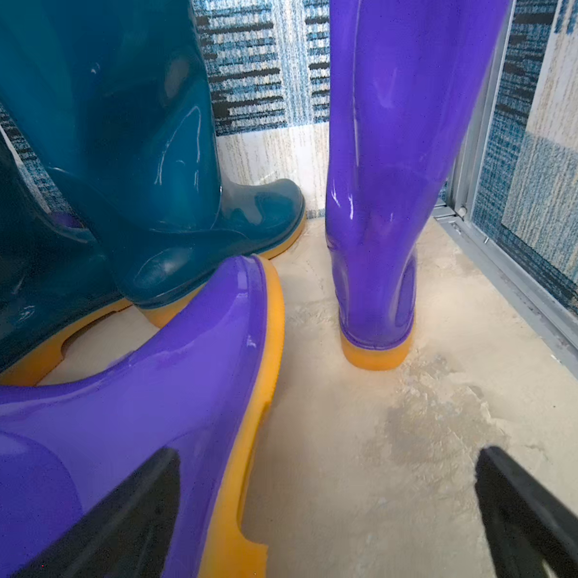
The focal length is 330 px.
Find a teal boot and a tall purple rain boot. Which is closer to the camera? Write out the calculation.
Teal boot: pixel (94, 71), depth ≈ 19.9 cm
Tall purple rain boot: pixel (409, 49), depth ≈ 13.5 cm
Comparison: 13.5 < 19.9
Closer: tall purple rain boot
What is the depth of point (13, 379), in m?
0.253
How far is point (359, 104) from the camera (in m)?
0.148
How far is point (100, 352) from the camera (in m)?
0.293
